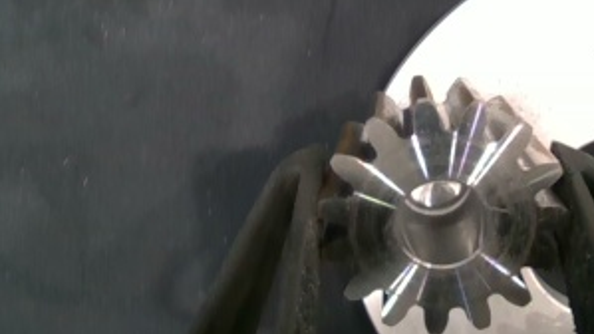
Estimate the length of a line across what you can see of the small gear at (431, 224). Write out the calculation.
Actual size ~ 4.2 cm
Edge pixels: (412, 306), (465, 84)
Size in pixels = sqrt((465 - 412)**2 + (306 - 84)**2) = 228 px
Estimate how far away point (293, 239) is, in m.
0.096
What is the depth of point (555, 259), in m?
0.110
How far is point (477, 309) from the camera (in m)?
0.113
